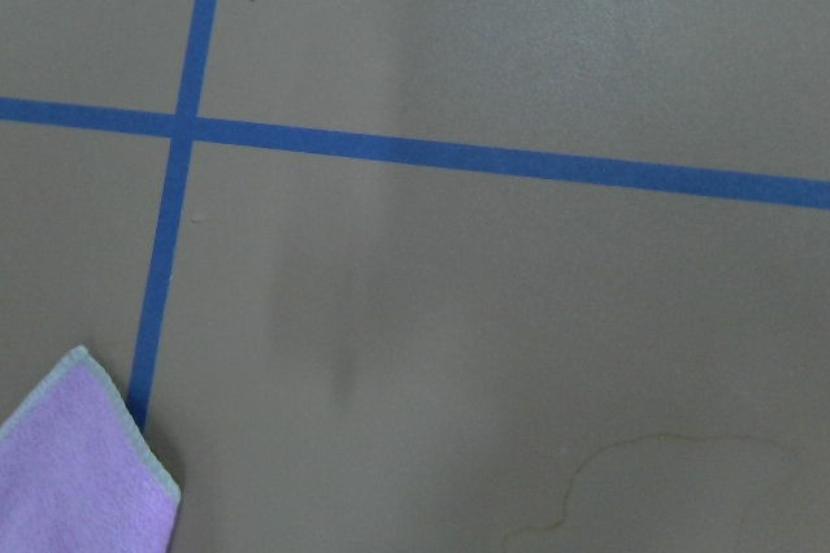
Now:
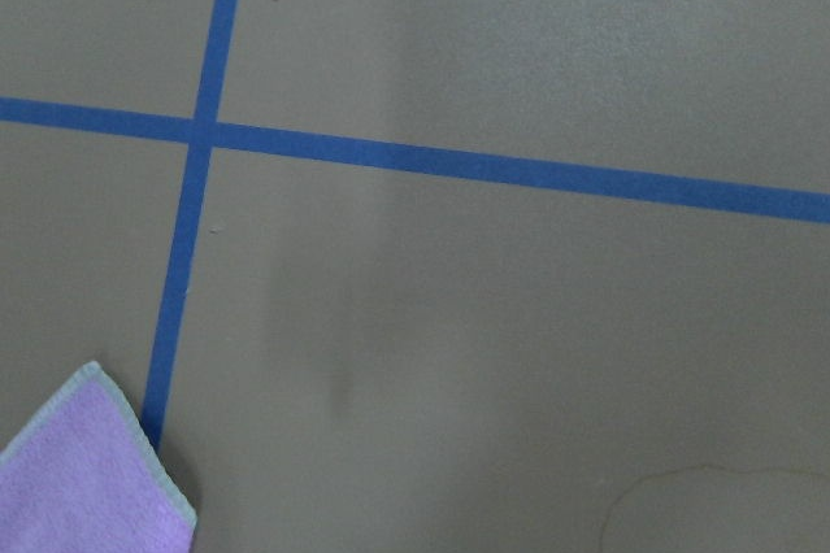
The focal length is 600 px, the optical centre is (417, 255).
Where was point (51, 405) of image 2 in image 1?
[41, 389]
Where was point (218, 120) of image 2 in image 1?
[200, 115]
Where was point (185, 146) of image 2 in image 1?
[166, 140]
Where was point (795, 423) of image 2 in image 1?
[746, 393]
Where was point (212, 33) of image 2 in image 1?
[192, 32]
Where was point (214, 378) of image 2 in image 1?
[197, 360]
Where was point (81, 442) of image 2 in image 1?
[69, 423]
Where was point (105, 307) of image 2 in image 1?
[92, 294]
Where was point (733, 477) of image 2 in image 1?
[688, 444]
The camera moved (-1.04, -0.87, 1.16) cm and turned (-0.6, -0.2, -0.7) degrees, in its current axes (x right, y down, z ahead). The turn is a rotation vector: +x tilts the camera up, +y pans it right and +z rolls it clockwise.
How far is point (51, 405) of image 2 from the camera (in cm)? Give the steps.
Same point in image 1: (41, 389)
Lens distortion: small
Corrected for the turn = (41, 389) rotated by (0.6, 0.2, 0.7) degrees = (43, 378)
Shift in y = 378 - 405 = -27 px
Pixels from centre = 378 - 255 = 123 px
Depth = (focal length × move down - pixels from centre × move ahead) / shift = (600 × (-0.87) - 123 × 1.16) / (-27) = (-522 - 142.68) / (-27) = -664.68 / (-27) = 24.6 cm
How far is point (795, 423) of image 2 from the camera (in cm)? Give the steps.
Same point in image 1: (746, 393)
Lens distortion: small
Corrected for the turn = (746, 393) rotated by (0.6, 0.2, 0.7) degrees = (746, 391)
Shift in x = 746 - 795 = -49 px
Pixels from centre = 746 - 417 = 329 px
Depth = (focal length × move right - pixels from centre × move ahead) / shift = (600 × (-1.04) - 329 × 1.16) / (-49) = (-624 - 381.64) / (-49) = -1005.64 / (-49) = 20.5 cm
